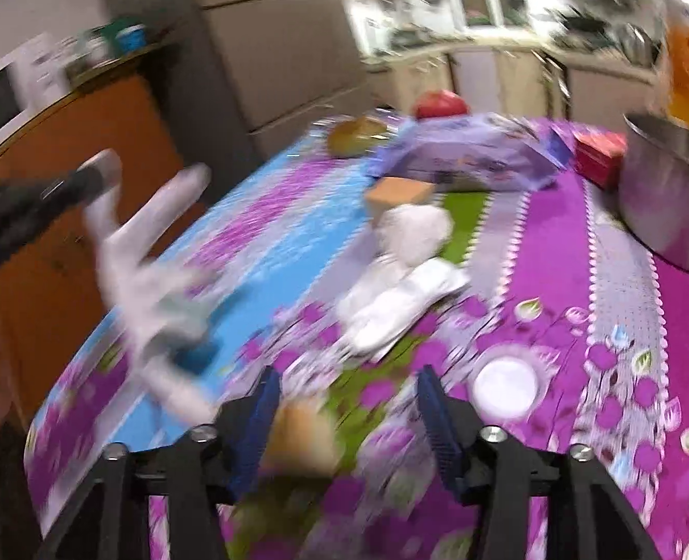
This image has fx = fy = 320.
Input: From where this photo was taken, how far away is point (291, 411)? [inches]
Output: 5.5
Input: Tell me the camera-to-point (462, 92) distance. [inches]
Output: 91.2
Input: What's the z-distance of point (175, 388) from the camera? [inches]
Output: 5.9
